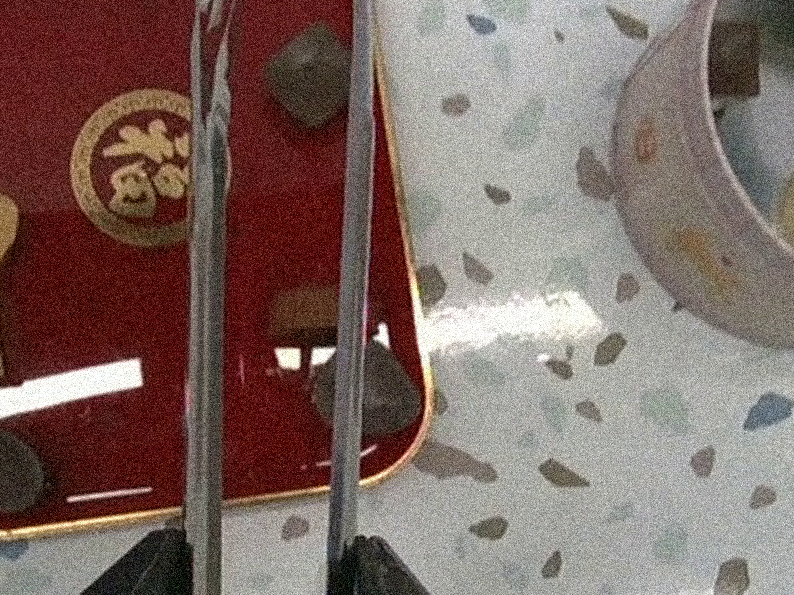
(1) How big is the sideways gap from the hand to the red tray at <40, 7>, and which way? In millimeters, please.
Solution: left 87
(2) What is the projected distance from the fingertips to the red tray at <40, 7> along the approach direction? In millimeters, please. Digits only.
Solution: 224
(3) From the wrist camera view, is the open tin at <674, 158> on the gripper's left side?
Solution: Nope
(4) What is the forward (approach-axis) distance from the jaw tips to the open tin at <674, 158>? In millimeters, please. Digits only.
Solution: 147
